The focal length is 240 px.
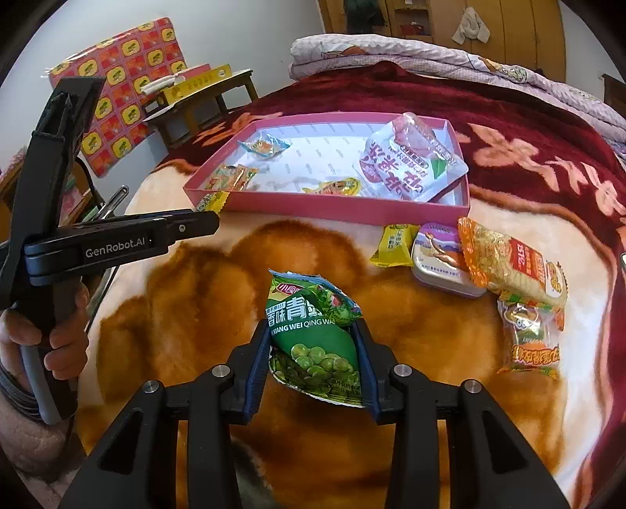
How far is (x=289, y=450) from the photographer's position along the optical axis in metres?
0.101

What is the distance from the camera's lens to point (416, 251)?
146 millimetres

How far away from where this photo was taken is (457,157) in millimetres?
149

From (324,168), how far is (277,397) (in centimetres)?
22.0

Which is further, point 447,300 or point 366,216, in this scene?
point 366,216

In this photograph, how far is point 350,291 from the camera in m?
0.157

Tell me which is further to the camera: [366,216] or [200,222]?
[366,216]

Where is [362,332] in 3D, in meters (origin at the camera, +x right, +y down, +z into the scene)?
(0.020, 0.029, 0.097)

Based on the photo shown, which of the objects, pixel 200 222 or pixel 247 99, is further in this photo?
pixel 247 99

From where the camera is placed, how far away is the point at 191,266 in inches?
7.86

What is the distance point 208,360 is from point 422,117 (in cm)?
33.1

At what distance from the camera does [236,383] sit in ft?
0.229

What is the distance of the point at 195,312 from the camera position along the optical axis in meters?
0.167

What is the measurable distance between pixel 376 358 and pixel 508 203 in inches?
8.30

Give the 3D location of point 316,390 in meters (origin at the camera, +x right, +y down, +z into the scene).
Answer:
(0.001, 0.054, 0.092)

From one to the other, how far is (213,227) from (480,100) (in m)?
0.667

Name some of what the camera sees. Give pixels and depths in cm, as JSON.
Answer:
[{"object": "green pea packet", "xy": [317, 337], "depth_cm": 9.4}]

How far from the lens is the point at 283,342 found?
9.8 centimetres
